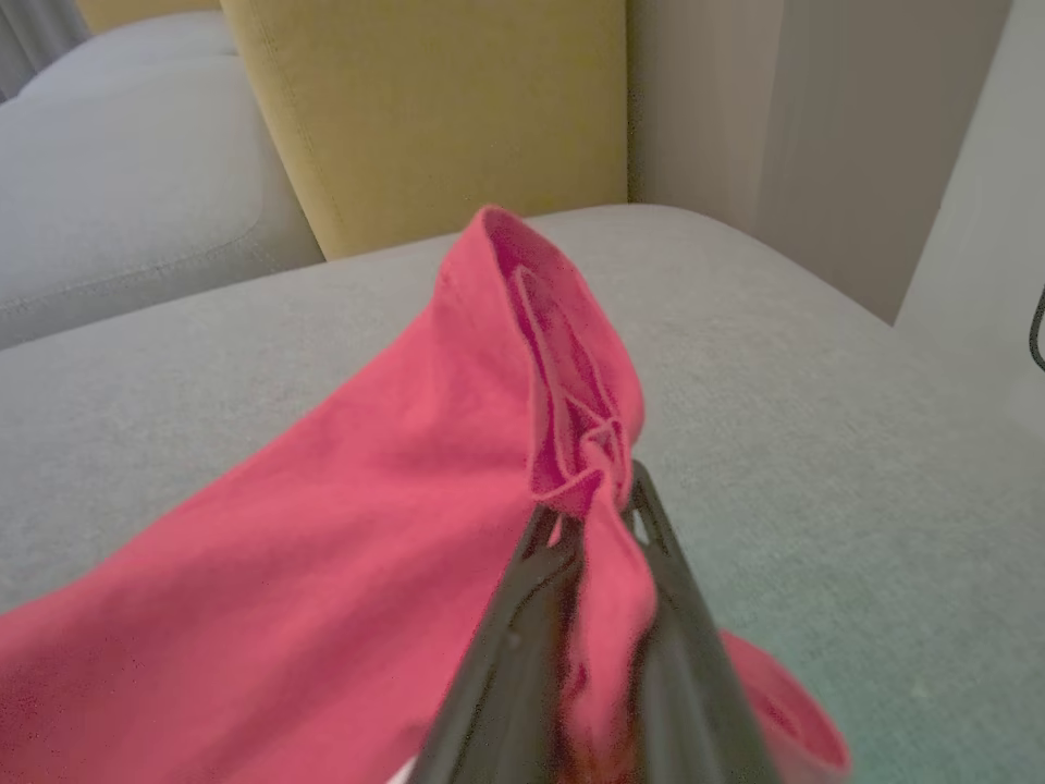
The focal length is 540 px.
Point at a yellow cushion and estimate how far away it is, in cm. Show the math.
Pixel: (444, 101)
Endpoints: (269, 129), (626, 129)
Apparent size = 626 - 269 = 357 px
Actual size ≈ 30.3 cm
Depth = focal length × actual size / apparent size = 540 × 30.3 / 357 = 45.8 cm
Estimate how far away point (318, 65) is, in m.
0.38
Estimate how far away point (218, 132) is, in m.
0.65
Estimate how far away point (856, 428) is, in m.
0.22
